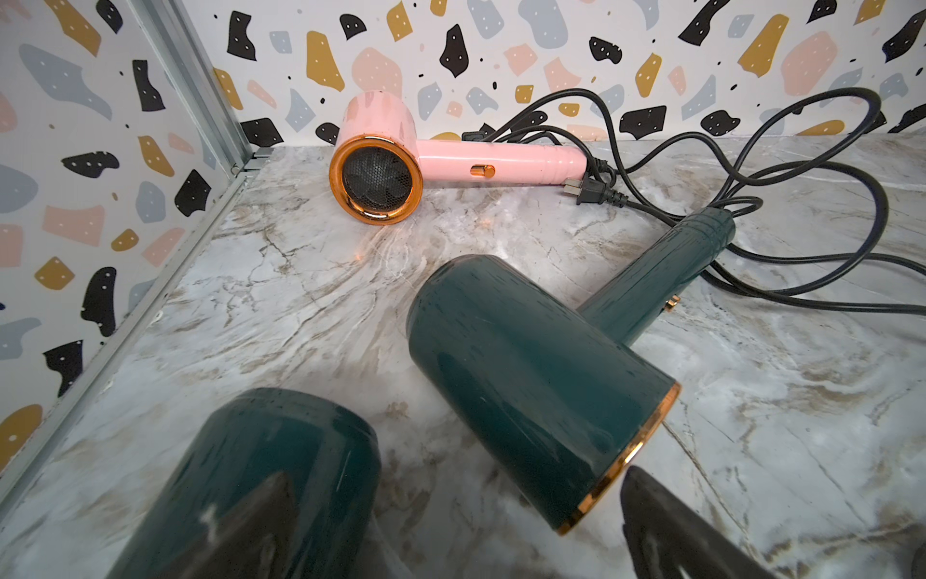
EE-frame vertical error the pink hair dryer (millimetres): 62 up
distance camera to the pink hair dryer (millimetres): 269
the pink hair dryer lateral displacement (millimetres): 61 left
